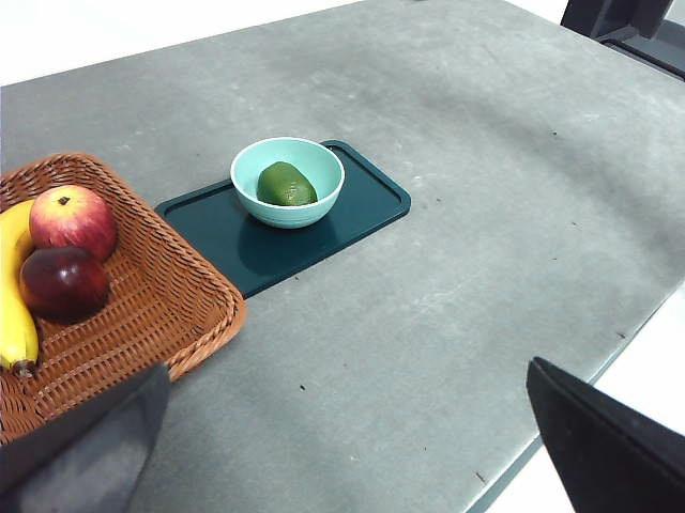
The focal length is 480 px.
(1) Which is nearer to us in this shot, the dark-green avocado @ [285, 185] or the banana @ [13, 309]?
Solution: banana
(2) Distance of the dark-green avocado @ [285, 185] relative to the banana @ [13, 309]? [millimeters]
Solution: 271
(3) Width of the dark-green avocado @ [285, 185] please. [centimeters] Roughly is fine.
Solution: 6
